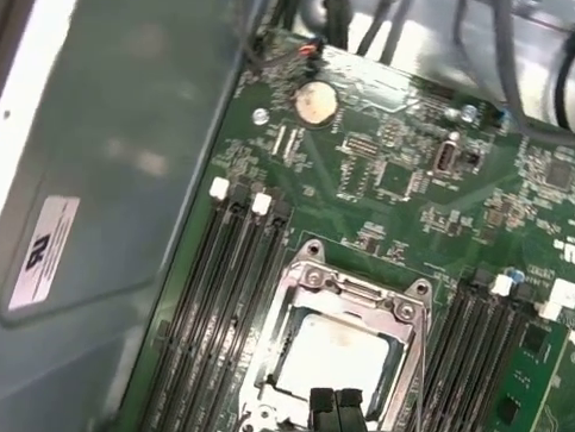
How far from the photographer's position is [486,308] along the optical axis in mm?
219

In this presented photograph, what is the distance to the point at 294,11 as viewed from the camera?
0.25m

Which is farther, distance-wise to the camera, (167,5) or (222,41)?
(222,41)

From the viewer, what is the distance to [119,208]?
16.0 cm

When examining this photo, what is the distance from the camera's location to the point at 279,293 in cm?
22.8

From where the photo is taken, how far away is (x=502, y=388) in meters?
0.21

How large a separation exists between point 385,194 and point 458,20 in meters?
0.10

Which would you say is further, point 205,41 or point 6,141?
point 205,41

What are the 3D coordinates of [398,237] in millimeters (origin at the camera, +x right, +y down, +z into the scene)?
(54, 10, 227)

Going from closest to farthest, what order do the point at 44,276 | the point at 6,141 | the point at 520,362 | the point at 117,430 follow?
the point at 6,141 < the point at 44,276 < the point at 520,362 < the point at 117,430

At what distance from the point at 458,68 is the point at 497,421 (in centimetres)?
17.3

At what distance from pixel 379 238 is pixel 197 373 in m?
0.11

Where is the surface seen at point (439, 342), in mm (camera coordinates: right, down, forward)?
(73, 61, 222)

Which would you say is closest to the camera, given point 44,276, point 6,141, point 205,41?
point 6,141

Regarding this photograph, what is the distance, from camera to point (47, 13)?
0.278 feet

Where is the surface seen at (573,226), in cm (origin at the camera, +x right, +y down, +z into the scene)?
(13.8, 0.5, 22.1)

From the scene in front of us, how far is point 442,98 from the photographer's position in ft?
0.74

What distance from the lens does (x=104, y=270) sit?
0.542 ft

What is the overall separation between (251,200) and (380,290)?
74 mm

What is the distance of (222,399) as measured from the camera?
0.751 feet

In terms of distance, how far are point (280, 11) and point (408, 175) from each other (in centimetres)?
10.8

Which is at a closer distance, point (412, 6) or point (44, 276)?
point (44, 276)

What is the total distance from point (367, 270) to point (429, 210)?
4.2cm
